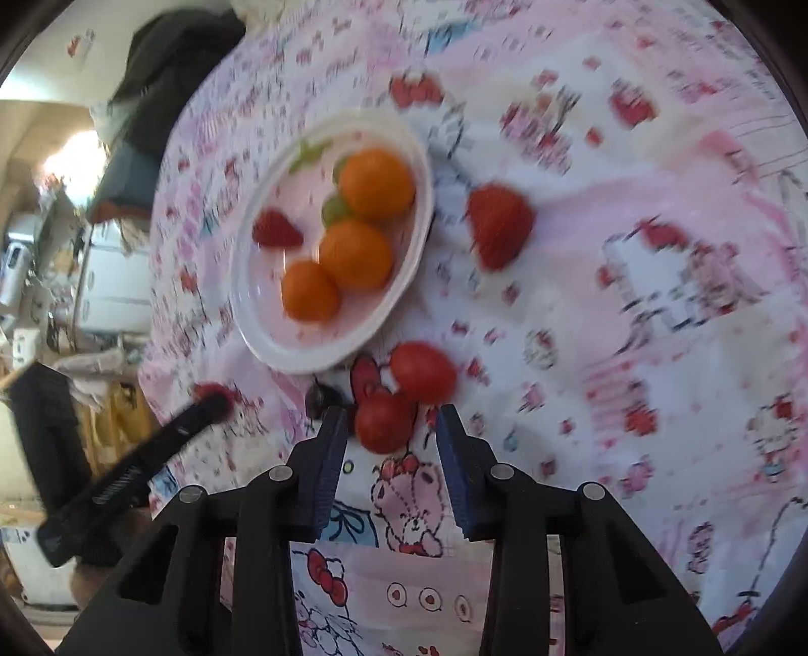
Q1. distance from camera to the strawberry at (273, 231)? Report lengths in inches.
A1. 8.9 inches

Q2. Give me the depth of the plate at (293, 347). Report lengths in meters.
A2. 0.213 meters

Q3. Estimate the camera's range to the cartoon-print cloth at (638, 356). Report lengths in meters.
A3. 0.091 meters

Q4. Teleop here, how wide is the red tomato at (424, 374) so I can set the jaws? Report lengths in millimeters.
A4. 36 millimeters

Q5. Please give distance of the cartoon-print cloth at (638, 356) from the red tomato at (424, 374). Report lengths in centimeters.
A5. 9.4 centimeters

